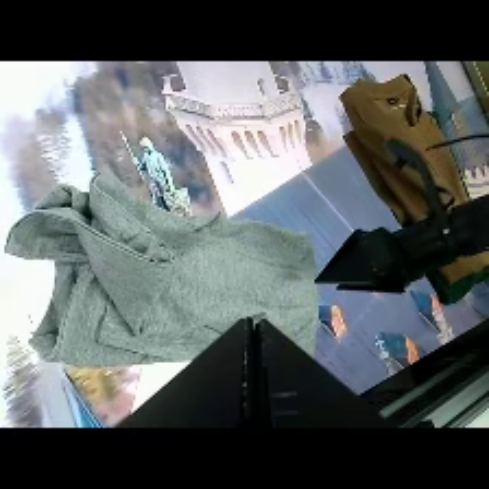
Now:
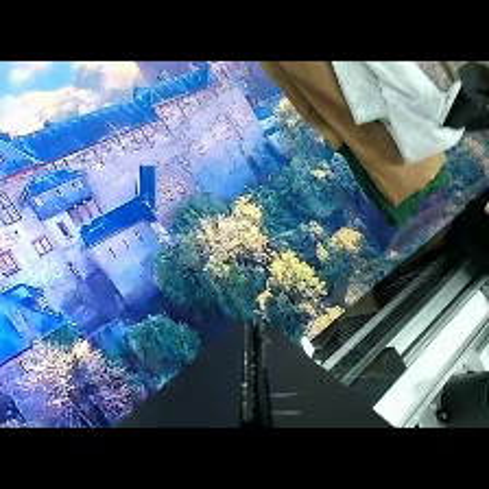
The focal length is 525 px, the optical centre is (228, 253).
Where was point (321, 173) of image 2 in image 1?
hidden
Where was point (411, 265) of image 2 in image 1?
[456, 345]
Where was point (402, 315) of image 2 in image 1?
[442, 391]
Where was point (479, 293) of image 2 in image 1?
out of view
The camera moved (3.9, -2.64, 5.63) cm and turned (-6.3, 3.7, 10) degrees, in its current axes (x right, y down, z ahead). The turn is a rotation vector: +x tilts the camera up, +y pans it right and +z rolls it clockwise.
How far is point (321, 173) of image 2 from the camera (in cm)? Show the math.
Same point in image 1: hidden, so can't triangulate
Depth: about 75.0 cm
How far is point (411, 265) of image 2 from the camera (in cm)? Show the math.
Same point in image 1: (456, 345)
Lens distortion: small
Without the rotation = (456, 345) rotated by (6.3, -3.7, -10) degrees = (422, 249)
Disparity in y = 249 - 265 = -16 px
Pixels from centre = 249 - 253 = -4 px
Depth = (focal length * move down - pixels from centre * move ahead) / disparity = (525 * (-2.64) - (-4) * 5.63) / (-16) = (-1386 - (-22.52)) / (-16) = -1363.48 / (-16) = 85.2 cm
